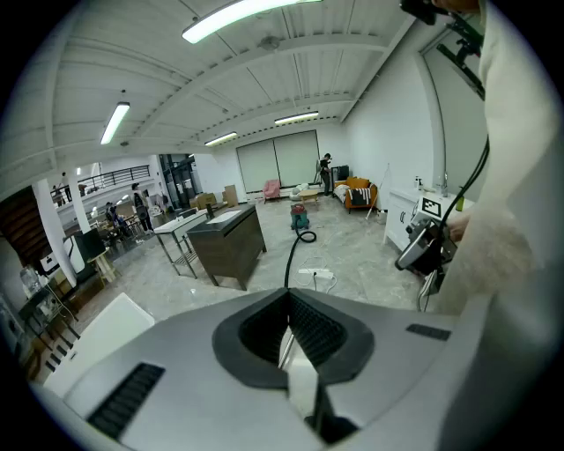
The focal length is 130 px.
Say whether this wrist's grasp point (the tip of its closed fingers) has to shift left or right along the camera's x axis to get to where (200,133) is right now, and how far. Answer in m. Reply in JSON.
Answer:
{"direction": "left", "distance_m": 2.477}

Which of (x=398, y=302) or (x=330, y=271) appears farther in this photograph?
(x=330, y=271)

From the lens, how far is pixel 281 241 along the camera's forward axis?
224.3 cm

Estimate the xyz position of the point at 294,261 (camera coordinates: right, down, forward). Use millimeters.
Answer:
(133, 476, 1692)

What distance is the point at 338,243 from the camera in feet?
6.327

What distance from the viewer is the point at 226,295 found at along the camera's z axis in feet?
4.074

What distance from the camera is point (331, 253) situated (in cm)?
174.0

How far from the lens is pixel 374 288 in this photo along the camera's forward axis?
3.475ft

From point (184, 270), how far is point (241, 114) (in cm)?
365.4

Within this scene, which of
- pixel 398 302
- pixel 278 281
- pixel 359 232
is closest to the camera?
pixel 398 302

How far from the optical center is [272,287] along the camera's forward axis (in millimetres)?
1308

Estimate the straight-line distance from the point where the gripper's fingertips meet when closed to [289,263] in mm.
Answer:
1599

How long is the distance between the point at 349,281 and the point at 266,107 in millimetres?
3914

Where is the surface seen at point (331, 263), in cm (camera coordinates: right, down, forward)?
(57.1, 47.5, 152.8)

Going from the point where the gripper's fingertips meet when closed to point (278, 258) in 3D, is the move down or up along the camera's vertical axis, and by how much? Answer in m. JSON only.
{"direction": "down", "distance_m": 0.412}

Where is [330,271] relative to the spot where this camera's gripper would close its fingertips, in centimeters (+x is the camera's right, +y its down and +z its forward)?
(51.2, 47.7, 129.6)

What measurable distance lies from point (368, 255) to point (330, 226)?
108.4 cm

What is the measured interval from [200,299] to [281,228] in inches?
77.05

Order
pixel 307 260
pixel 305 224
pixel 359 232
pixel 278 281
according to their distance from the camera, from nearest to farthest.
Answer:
pixel 278 281 < pixel 307 260 < pixel 359 232 < pixel 305 224

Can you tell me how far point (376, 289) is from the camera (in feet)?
3.418

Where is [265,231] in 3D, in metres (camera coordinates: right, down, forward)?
(-0.395, 0.139, 2.778)

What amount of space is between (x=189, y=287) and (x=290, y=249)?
1.471 m

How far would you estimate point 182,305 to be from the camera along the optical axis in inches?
43.16

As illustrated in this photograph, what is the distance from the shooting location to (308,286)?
4.127 ft

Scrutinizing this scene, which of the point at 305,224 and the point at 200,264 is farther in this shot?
the point at 305,224

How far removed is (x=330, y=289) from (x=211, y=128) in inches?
179.56
